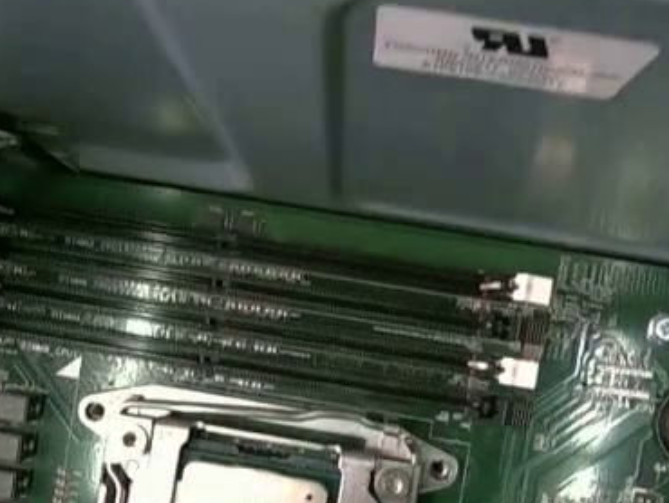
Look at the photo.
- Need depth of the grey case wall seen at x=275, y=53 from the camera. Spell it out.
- ten centimetres
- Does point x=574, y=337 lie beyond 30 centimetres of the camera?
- no
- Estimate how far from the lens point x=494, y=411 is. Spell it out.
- eighteen centimetres
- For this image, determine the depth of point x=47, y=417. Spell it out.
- nineteen centimetres
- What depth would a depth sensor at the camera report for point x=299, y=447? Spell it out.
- eighteen centimetres
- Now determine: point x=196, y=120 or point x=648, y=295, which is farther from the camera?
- point x=648, y=295
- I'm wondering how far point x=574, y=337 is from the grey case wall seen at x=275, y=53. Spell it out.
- thirteen centimetres
